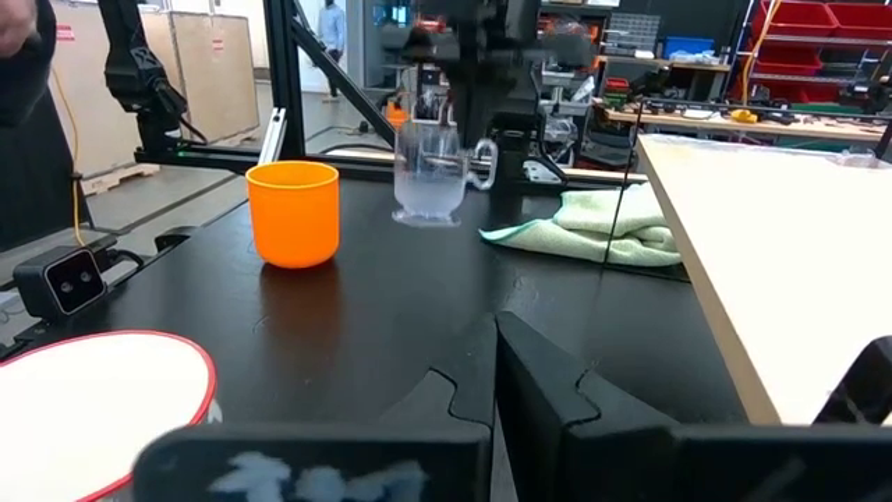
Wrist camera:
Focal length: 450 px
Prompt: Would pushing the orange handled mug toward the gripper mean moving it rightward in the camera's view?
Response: Yes.

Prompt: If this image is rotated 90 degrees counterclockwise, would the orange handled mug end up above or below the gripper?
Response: Below.

